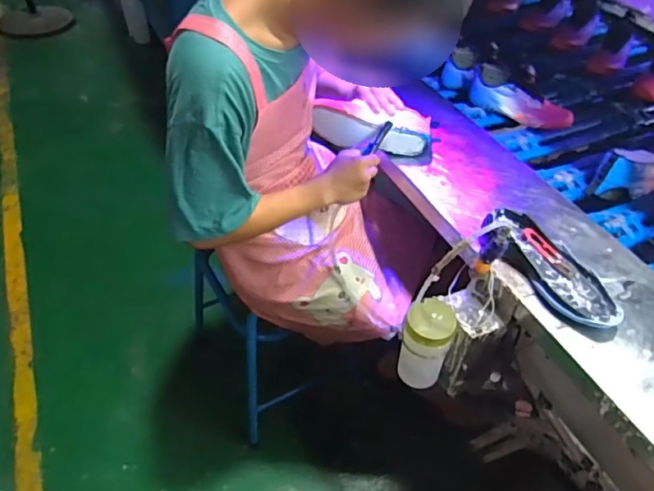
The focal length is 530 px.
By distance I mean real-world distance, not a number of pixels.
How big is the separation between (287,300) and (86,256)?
3.819 ft

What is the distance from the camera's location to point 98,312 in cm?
171.4

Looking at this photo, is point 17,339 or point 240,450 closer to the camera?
point 240,450

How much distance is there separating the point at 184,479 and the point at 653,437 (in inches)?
42.34

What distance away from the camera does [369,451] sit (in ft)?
4.631

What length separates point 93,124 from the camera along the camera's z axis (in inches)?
94.14

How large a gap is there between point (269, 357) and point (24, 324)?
31.27 inches

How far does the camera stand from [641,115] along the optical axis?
1278mm

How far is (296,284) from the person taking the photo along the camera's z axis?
981mm

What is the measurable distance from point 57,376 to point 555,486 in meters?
1.396

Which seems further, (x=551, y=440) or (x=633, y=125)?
(x=633, y=125)

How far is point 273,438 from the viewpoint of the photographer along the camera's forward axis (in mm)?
1408

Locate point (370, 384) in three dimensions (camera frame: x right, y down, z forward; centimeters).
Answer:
(12.1, 38.2, 145.6)

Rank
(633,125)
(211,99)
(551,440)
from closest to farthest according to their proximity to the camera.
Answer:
(211,99), (551,440), (633,125)

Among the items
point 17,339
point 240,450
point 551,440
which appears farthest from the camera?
point 17,339

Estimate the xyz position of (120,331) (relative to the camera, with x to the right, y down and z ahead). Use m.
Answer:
(-0.640, 0.267, 1.662)

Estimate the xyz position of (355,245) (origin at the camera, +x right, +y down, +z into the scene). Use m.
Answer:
(0.059, 0.000, 1.067)

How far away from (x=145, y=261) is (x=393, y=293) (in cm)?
112.7

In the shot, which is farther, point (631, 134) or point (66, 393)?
point (66, 393)

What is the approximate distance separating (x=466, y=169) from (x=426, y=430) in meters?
0.772

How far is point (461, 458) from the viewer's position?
1405 mm

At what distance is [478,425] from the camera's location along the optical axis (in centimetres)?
140.8

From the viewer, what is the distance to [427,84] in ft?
4.299
